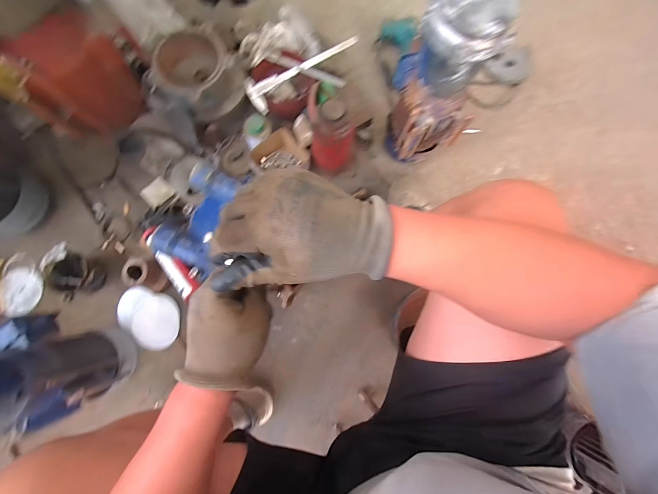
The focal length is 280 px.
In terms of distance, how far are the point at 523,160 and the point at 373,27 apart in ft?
2.70

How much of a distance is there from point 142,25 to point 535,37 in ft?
5.01

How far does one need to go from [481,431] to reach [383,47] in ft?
3.94

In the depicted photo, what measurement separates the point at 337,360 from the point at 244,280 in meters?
0.67

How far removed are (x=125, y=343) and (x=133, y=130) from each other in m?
0.60

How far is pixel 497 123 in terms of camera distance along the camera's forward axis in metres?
1.04

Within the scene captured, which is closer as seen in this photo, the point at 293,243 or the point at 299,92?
the point at 293,243

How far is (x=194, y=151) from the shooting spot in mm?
865

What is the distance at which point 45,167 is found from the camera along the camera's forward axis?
84.1cm

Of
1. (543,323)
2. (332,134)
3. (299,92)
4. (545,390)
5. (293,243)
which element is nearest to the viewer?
(293,243)

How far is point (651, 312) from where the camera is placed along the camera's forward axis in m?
0.20

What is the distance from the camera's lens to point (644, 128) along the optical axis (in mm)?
1013

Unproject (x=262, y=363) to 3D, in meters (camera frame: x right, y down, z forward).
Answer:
(-0.190, 0.331, 0.787)

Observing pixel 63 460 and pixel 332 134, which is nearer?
pixel 63 460

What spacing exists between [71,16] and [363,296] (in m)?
1.00

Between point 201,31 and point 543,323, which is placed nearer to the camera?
point 543,323

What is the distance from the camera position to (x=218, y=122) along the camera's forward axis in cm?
88.9

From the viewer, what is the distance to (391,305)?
2.709 feet

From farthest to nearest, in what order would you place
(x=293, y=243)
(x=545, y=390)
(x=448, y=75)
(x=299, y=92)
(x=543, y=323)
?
(x=299, y=92) > (x=448, y=75) > (x=545, y=390) > (x=543, y=323) > (x=293, y=243)

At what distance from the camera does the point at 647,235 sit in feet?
3.14

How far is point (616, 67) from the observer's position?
1.18m

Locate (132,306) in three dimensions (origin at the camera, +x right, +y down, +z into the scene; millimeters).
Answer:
(-580, 175, 813)

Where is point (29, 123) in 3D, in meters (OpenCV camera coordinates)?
(-0.976, -0.402, 0.900)
